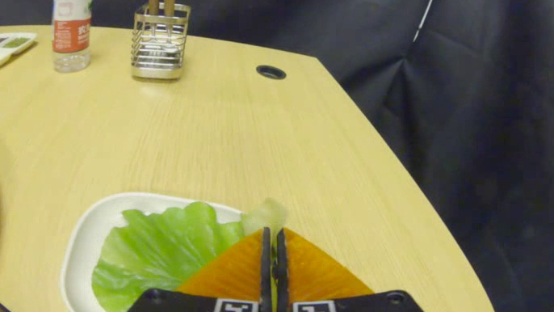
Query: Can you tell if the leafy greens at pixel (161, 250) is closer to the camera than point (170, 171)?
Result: yes
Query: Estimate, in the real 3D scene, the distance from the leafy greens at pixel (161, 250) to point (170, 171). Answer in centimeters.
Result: 9.2
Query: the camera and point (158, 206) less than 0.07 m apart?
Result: no
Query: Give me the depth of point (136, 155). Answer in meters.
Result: 0.219
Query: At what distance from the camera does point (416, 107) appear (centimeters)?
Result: 67.6
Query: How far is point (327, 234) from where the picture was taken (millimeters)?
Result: 209
